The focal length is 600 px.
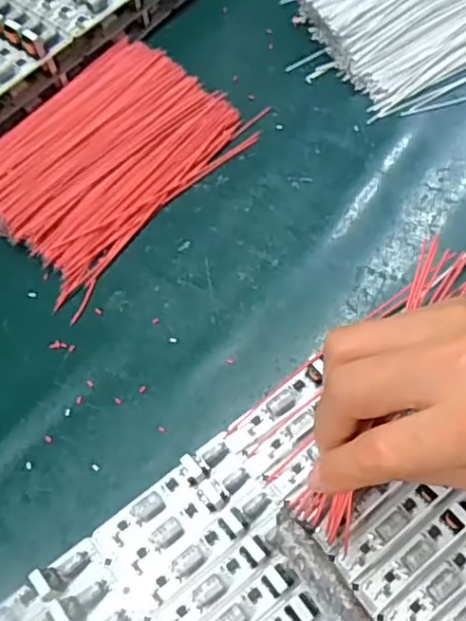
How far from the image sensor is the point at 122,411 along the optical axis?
0.948ft

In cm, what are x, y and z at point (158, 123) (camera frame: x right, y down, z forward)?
(-4.3, -10.9, 36.3)

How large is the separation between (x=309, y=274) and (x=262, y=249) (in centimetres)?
3.0

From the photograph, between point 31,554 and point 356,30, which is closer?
point 31,554

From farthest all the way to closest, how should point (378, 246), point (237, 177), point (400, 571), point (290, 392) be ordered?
1. point (237, 177)
2. point (378, 246)
3. point (290, 392)
4. point (400, 571)

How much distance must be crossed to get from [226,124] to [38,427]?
20.8 centimetres

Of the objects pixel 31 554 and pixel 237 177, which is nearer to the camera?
pixel 31 554

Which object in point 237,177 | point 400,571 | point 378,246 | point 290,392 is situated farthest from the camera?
point 237,177

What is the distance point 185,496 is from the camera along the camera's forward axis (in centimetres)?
26.6

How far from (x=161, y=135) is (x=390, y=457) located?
9.44 inches

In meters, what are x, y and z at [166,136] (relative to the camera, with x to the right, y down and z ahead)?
(-0.038, -0.101, 0.361)

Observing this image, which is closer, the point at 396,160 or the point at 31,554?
the point at 31,554

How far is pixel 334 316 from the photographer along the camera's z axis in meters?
0.31

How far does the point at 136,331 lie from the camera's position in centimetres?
31.2

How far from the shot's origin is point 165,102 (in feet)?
1.21

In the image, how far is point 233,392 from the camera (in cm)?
29.2

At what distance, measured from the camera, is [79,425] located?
28.8cm

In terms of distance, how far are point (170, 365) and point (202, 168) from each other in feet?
0.41

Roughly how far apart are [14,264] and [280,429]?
17.2 cm

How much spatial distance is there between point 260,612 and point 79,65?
333 mm

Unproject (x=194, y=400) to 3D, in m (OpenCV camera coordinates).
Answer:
(-0.019, 0.044, 0.290)

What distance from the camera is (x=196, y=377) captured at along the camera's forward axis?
11.66 inches

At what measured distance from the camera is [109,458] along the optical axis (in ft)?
0.91
